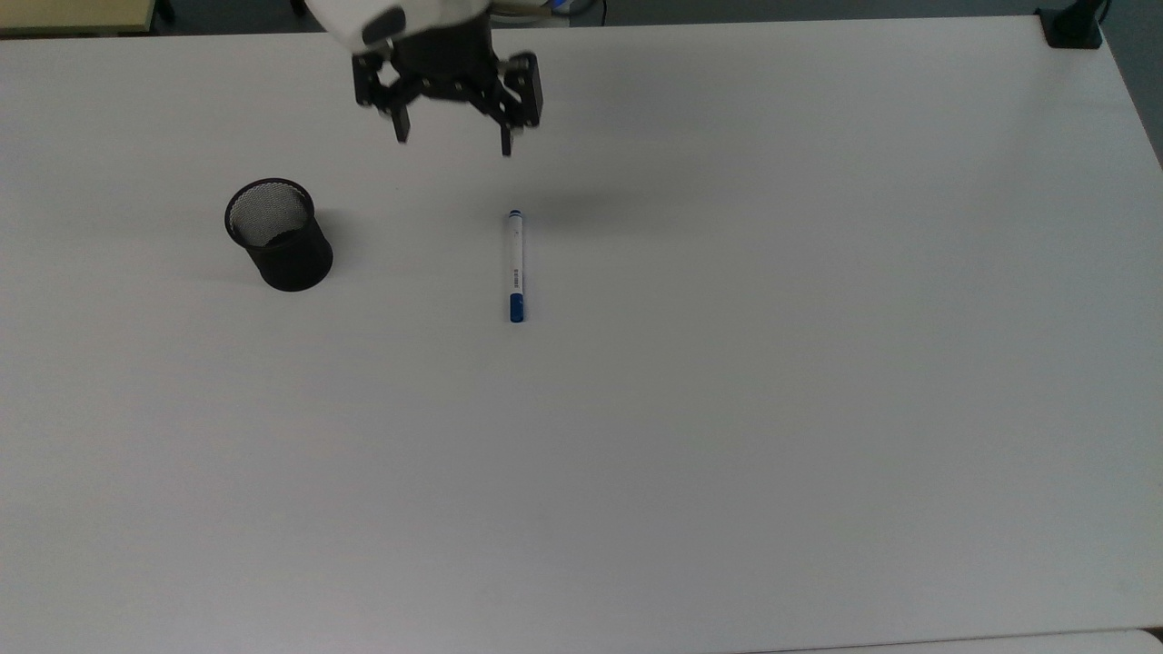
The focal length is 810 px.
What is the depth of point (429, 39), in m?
0.57
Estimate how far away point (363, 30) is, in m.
0.52
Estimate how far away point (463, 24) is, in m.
0.56
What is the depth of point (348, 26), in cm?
51.0
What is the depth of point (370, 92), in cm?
65.6
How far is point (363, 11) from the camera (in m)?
0.51
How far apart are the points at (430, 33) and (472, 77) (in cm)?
7.2
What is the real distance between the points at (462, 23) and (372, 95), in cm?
13.8
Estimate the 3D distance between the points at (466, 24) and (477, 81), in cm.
6.9
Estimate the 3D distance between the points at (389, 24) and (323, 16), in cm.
4.1
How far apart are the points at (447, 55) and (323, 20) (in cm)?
9.3
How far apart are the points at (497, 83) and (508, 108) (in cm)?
2.2
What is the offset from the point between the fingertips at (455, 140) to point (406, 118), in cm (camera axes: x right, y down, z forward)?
-4.1, -1.7, -0.9
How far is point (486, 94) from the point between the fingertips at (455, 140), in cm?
6.8
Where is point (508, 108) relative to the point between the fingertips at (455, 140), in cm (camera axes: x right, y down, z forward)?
5.1, -1.6, -4.4
